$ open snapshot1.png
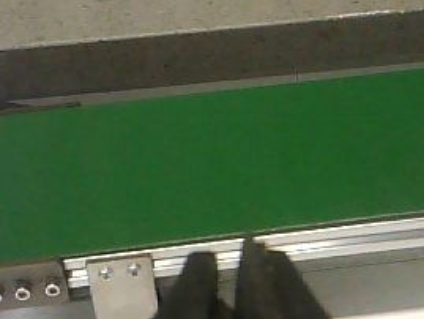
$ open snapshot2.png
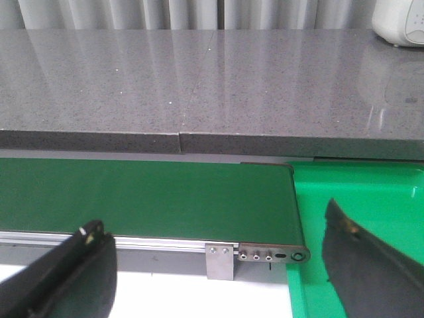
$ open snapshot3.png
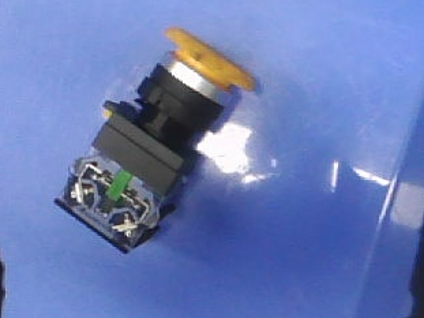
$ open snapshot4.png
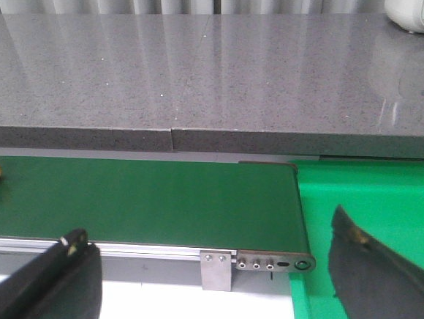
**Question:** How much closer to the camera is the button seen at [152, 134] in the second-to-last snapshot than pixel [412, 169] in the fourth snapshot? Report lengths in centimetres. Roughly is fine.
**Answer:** 32

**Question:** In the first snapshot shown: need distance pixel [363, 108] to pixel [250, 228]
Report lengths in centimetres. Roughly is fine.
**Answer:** 13

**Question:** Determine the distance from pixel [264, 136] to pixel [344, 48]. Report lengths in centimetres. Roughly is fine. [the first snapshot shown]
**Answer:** 13

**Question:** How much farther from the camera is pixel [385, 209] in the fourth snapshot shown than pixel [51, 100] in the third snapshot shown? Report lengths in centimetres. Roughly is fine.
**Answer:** 26

